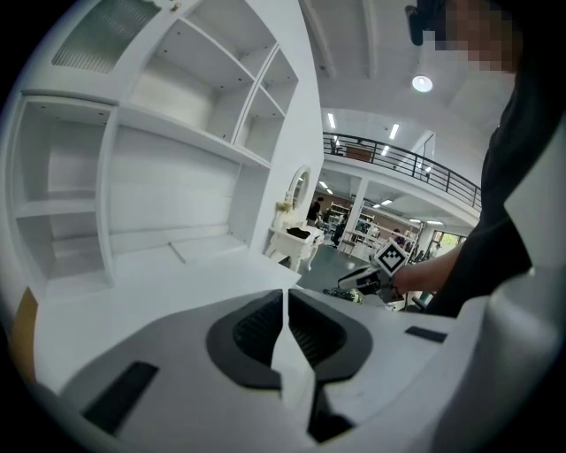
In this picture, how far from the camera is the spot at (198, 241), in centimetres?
It's roughly 66.7 centimetres from the lens.
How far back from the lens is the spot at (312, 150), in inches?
That's 69.3 inches.
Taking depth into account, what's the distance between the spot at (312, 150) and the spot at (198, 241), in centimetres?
Best guess: 183.7 centimetres.
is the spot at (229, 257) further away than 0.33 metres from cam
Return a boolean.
True
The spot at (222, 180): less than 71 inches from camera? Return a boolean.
True
